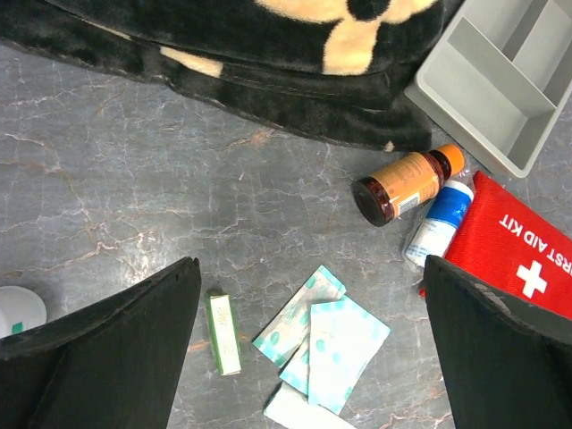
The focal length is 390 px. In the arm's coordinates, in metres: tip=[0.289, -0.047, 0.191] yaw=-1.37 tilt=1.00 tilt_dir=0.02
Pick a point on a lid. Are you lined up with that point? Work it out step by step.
Lid: at (455, 156)
Spot straight below the gripper: (254, 258)
Gap right in the picture: about 0.172 m
Gap up in the picture: about 0.087 m
Picture right, in the arm's axes = (cos(yaw), sin(yaw)) = (cos(-1.37), sin(-1.37)) = (0.199, -0.980)
Picture up, in the arm's axes = (-sin(yaw), cos(yaw)) = (0.980, 0.199)
Move = gap right * picture right + gap up * picture up = 0.172 * (0.199, -0.980) + 0.087 * (0.980, 0.199) = (0.119, -0.151) m
Target = tip + move = (0.289, -0.047) + (0.119, -0.151) = (0.408, -0.198) m
Distance to move = sqrt(0.119^2 + (-0.151)^2) = 0.192 m
Lined up (within 0.02 m)? 0.192 >= 0.02, so no
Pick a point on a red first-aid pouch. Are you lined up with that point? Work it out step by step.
Red first-aid pouch: at (510, 249)
Spot straight below the gripper: (254, 258)
Gap right in the picture: about 0.243 m
Gap up in the picture: about 0.005 m
Picture right, in the arm's axes = (cos(yaw), sin(yaw)) = (cos(-1.37), sin(-1.37)) = (0.199, -0.980)
Picture up, in the arm's axes = (-sin(yaw), cos(yaw)) = (0.980, 0.199)
Move = gap right * picture right + gap up * picture up = 0.243 * (0.199, -0.980) + 0.005 * (0.980, 0.199) = (0.053, -0.237) m
Target = tip + move = (0.289, -0.047) + (0.053, -0.237) = (0.342, -0.284) m
Distance to move = sqrt(0.053^2 + (-0.237)^2) = 0.243 m
Lined up (within 0.02 m)? 0.243 >= 0.02, so no
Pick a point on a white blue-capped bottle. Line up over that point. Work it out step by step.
White blue-capped bottle: at (428, 241)
Spot straight below the gripper: (254, 258)
Gap right in the picture: about 0.150 m
Gap up in the picture: about 0.013 m
Picture right, in the arm's axes = (cos(yaw), sin(yaw)) = (cos(-1.37), sin(-1.37)) = (0.199, -0.980)
Picture up, in the arm's axes = (-sin(yaw), cos(yaw)) = (0.980, 0.199)
Move = gap right * picture right + gap up * picture up = 0.150 * (0.199, -0.980) + 0.013 * (0.980, 0.199) = (0.043, -0.144) m
Target = tip + move = (0.289, -0.047) + (0.043, -0.144) = (0.332, -0.191) m
Distance to move = sqrt(0.043^2 + (-0.144)^2) = 0.150 m
Lined up before moving (within 0.02 m)? 0.150 >= 0.02, so no
